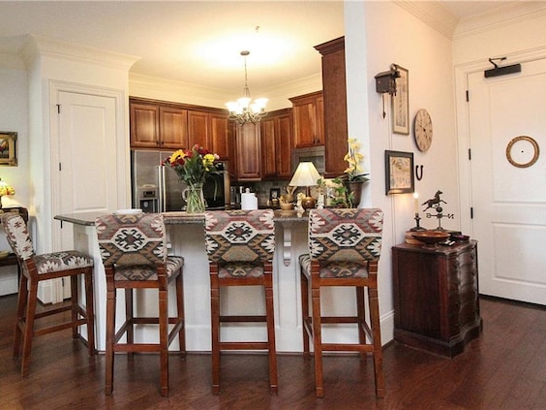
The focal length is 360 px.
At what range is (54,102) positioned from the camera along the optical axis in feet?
12.8

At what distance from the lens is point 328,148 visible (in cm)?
311

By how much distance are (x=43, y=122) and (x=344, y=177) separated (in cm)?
325

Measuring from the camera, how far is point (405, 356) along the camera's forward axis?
8.09ft

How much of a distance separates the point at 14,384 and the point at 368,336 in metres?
2.18

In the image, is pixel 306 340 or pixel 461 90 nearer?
pixel 306 340

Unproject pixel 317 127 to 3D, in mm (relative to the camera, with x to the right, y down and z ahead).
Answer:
(587, -1029, 4828)

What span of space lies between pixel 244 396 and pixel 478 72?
364 cm

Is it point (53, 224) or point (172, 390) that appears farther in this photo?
point (53, 224)

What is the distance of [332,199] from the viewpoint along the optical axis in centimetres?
260

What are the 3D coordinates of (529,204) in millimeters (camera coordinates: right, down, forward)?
(2413, -9, 3378)

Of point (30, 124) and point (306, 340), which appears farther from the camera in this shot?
point (30, 124)

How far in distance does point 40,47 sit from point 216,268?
10.9 ft

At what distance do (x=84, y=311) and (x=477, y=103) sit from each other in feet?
13.2

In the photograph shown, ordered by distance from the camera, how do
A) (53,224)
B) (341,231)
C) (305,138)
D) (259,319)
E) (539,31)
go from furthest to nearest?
1. (305,138)
2. (53,224)
3. (539,31)
4. (259,319)
5. (341,231)

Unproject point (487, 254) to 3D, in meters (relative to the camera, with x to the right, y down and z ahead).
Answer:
(2.18, 0.50, 3.65)

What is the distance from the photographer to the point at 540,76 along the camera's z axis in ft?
10.8

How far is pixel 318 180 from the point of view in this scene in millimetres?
2885

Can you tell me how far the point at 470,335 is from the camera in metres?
2.62

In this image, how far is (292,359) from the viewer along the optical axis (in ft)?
8.10

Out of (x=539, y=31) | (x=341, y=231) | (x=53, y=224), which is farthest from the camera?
(x=53, y=224)

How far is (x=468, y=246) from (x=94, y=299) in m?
2.76

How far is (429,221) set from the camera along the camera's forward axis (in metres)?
3.29
